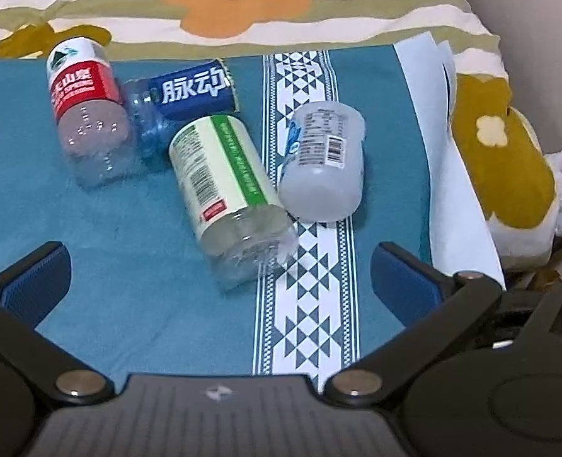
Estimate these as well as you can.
(1) the depth at the point at (33, 154)? Report lengths in cm.
Solution: 37.0 cm
(2) How far into the scene is the point at (378, 155), counting from the camera? Report lengths in cm.
Solution: 39.3 cm
(3) Estimate the true distance between the point at (343, 357) and the point at (477, 57). Report lengths in cm.
Solution: 55.2 cm
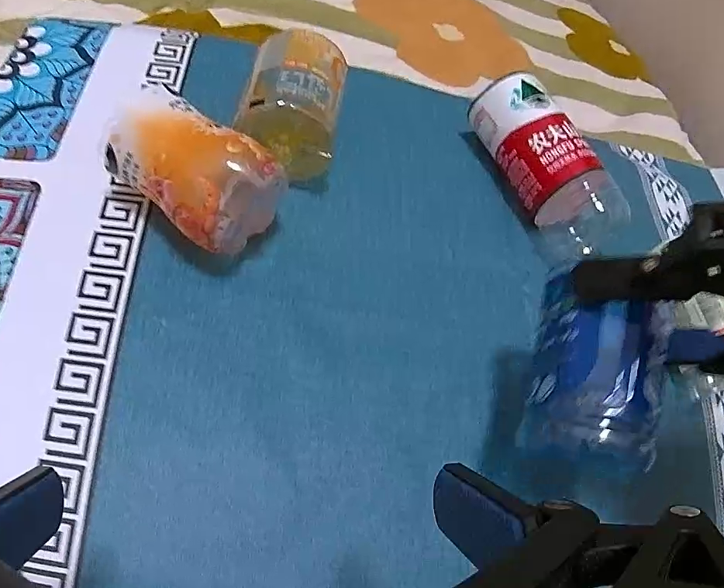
(4) the depth at the point at (177, 324)? Report lengths in cm.
Solution: 27.1 cm
(5) How far into the scene is the point at (519, 68), counting from the camera? Report lengths in cm.
Solution: 83.3 cm
(6) Estimate the true distance between the point at (664, 197) and the point at (117, 576). Report lengths in cm.
Solution: 51.2 cm
